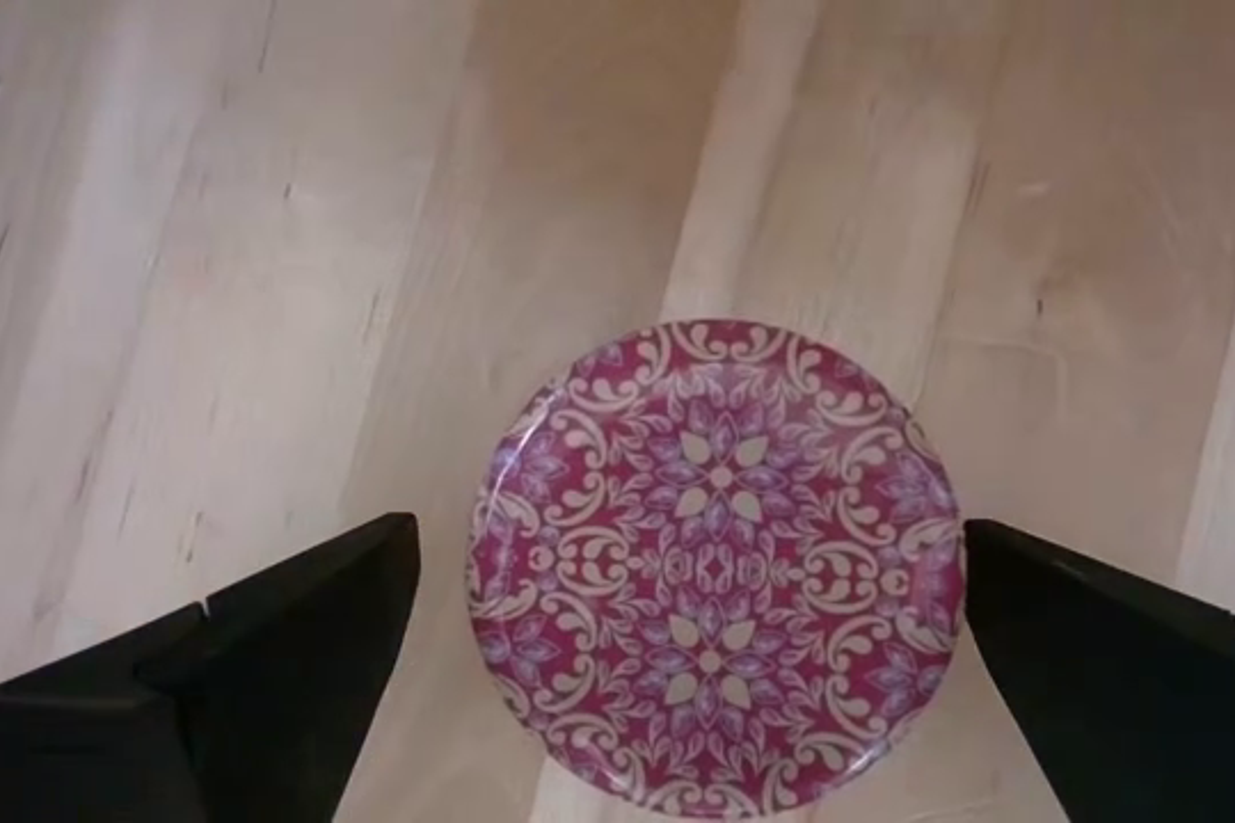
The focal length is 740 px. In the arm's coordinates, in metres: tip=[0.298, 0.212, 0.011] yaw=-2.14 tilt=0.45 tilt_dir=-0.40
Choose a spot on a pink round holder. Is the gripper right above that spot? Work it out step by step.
Pink round holder: pixel (712, 568)
Spot straight below the gripper: (683, 548)
Offset right in the picture ≈ 0.004 m
Offset up in the picture ≈ -0.001 m
Picture right, in the arm's axes = (cos(yaw), sin(yaw)) = (cos(-2.14), sin(-2.14)) = (-0.539, -0.842)
Picture up, in the arm's axes = (-sin(yaw), cos(yaw)) = (0.842, -0.539)
Move = offset right × picture right + offset up × picture up = 0.004 × (-0.539, -0.842) + (-0.001) × (0.842, -0.539) = (-0.003, -0.003) m
New position = tip + move = (0.298, 0.212) + (-0.003, -0.003) = (0.295, 0.209) m
Length of the move = √((-0.003)² + (-0.003)²) = 0.004 m
Lined up (within 0.02 m)? 0.004 < 0.02, so yes
